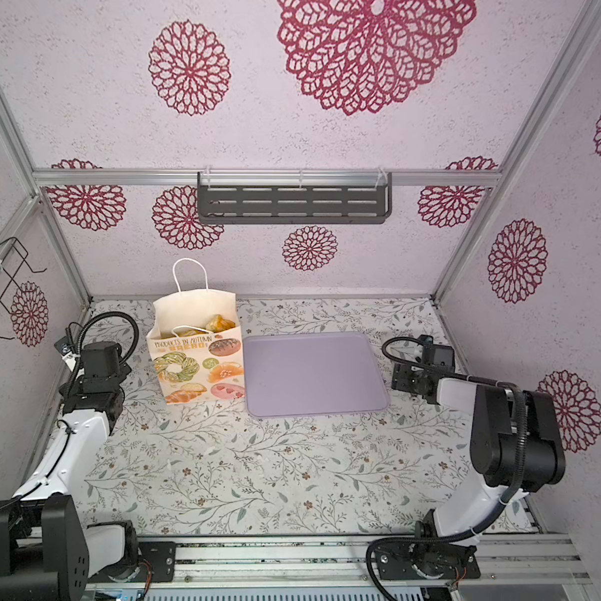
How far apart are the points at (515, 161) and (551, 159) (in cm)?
9.0
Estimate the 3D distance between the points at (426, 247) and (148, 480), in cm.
102.1
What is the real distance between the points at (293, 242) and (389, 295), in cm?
39.3
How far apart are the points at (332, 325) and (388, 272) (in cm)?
26.7
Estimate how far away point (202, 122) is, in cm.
86.0
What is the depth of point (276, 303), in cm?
122.6
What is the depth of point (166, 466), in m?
0.885
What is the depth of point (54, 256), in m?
1.104
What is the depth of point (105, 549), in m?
0.590
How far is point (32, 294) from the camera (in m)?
0.987
